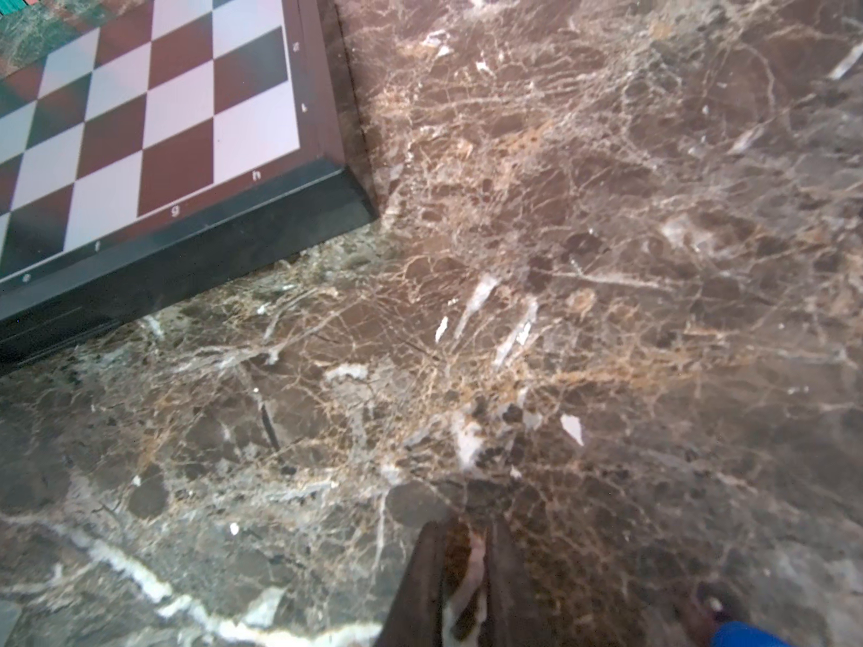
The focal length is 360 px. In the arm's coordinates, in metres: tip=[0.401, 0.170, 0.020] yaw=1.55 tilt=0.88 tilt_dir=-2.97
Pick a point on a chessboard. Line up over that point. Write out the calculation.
Chessboard: pixel (153, 113)
Spot straight below the gripper: (466, 536)
Offset right in the image ≈ -0.120 m
Offset up in the image ≈ 0.143 m
Image right, in the arm's axes = (cos(yaw), sin(yaw)) = (cos(1.55), sin(1.55)) = (0.021, 1.000)
Image up, in the arm's axes = (-sin(yaw), cos(yaw)) = (-1.000, 0.021)
Move = offset right * image right + offset up * image up = -0.120 * (0.021, 1.000) + 0.143 * (-1.000, 0.021) = (-0.146, -0.117) m
Target = tip + move = (0.401, 0.170) + (-0.146, -0.117) = (0.255, 0.053) m
Distance to move = sqrt((-0.146)^2 + (-0.117)^2) = 0.187 m
Lined up before the move (within 0.02 m)? 0.187 >= 0.02, so no
